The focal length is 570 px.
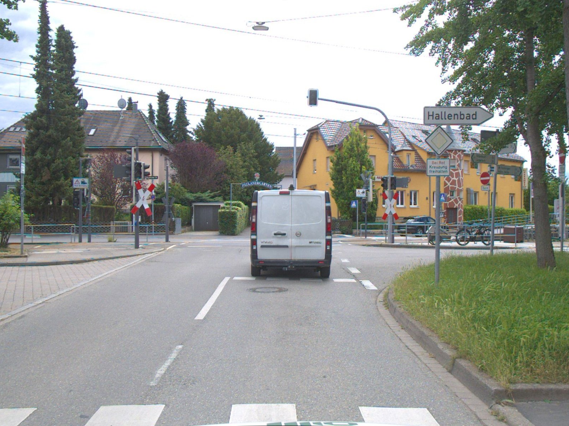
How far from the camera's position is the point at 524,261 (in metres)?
13.4

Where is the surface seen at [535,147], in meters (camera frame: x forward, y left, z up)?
(12.91, -5.63, 1.40)

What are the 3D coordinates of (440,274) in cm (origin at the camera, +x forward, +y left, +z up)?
(1131, -307, -115)

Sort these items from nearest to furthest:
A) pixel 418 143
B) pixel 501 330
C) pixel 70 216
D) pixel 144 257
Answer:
pixel 501 330 → pixel 144 257 → pixel 70 216 → pixel 418 143

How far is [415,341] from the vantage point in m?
6.92

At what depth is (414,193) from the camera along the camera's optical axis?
206 feet

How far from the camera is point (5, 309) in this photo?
9227 millimetres

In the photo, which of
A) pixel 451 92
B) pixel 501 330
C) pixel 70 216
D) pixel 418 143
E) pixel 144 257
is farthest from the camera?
pixel 418 143

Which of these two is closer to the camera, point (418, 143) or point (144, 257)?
point (144, 257)

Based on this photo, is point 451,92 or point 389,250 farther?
point 389,250

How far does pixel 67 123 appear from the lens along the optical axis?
4070 cm

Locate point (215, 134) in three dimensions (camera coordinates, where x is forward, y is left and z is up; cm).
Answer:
(6489, 782, 854)

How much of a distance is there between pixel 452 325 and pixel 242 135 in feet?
191

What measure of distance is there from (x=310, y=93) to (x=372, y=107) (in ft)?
11.3

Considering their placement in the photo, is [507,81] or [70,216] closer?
[507,81]

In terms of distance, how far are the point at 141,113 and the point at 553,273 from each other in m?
53.5

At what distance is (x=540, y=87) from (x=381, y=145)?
4420cm

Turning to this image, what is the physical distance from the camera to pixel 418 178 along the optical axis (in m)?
57.3

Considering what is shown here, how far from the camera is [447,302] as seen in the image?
24.4 ft

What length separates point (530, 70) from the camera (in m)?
12.9

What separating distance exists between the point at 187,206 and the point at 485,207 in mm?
32175

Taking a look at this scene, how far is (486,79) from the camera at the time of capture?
14.8 metres

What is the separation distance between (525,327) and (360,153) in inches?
1902
